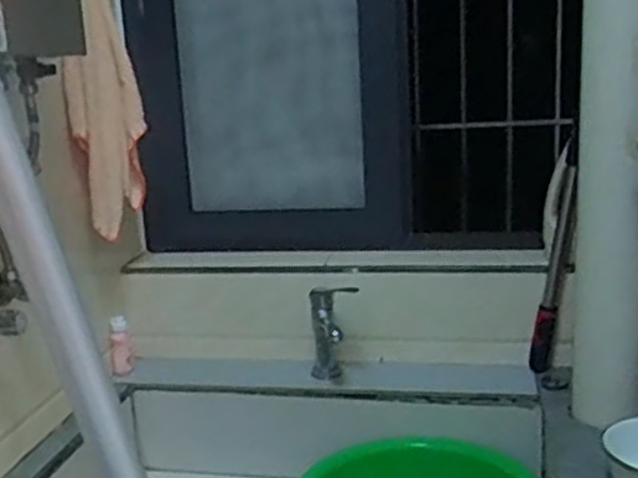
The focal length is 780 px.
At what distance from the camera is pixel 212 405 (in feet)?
4.695

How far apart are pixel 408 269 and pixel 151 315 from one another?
506mm

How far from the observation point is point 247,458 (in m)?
1.452

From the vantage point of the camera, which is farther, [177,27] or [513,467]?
[177,27]

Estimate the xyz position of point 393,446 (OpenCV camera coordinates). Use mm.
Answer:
(121, 339, 1280)

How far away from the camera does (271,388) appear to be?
140.3 centimetres

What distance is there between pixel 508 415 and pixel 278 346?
448 millimetres

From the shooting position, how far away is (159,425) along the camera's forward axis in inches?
57.25

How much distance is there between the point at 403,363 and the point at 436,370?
0.288 feet

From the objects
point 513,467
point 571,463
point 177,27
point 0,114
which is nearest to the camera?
point 0,114

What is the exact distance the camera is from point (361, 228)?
60.57 inches

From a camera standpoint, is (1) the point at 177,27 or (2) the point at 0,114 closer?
(2) the point at 0,114

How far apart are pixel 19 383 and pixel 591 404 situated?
0.870 meters

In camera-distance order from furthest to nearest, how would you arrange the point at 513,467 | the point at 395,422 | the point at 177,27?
the point at 177,27
the point at 395,422
the point at 513,467

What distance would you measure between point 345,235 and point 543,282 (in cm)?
41.2

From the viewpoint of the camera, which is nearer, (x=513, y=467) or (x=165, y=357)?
(x=513, y=467)

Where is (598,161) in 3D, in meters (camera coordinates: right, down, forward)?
(0.370, -0.102, 1.043)

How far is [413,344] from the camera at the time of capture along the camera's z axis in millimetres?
1425

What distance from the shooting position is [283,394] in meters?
1.395

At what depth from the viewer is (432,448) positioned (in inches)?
49.95

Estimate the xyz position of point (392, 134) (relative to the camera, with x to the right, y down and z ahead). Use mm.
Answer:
(140, -201, 1509)

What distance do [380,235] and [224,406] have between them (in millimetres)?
446

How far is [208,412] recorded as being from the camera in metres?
1.438
